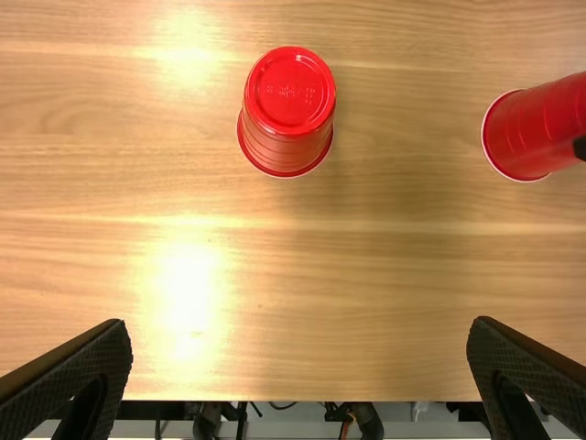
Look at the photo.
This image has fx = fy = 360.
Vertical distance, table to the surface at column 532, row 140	55 millimetres
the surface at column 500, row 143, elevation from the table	20 millimetres
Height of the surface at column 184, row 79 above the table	0 millimetres
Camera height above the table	357 millimetres
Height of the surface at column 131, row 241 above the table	0 millimetres
